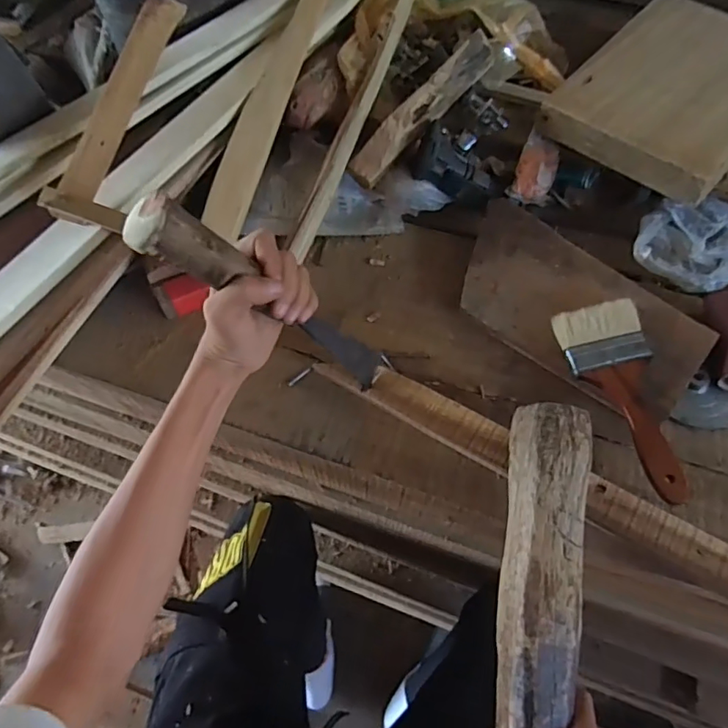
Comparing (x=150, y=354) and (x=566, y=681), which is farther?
(x=150, y=354)

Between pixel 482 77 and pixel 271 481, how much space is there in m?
0.528

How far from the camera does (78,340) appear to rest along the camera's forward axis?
0.530 metres

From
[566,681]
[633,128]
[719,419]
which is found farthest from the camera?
[633,128]

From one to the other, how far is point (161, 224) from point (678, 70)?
59.7cm

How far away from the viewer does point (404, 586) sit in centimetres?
76.6

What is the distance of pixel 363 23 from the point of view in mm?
619

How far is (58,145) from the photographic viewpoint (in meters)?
0.556

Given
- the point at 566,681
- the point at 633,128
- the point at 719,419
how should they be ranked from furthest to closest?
the point at 633,128, the point at 719,419, the point at 566,681

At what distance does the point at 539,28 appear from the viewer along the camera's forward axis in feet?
2.023

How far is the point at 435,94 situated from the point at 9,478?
1.134m

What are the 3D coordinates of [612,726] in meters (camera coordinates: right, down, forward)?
(0.391, 0.571, 0.818)

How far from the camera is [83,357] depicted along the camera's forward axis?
0.520 metres

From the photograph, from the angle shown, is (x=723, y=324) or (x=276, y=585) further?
(x=276, y=585)

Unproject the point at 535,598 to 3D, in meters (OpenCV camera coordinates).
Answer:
(0.120, 0.164, 0.364)

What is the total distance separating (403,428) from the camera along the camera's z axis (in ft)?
1.590

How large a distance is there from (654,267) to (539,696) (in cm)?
42.4

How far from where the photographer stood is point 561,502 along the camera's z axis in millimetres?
383

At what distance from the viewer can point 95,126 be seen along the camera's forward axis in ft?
1.633

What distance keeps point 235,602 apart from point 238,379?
0.858ft

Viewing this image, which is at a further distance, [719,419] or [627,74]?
[627,74]

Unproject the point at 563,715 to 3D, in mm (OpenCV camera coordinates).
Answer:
(131, 232, 342)

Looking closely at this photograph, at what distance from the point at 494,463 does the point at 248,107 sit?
0.437 m
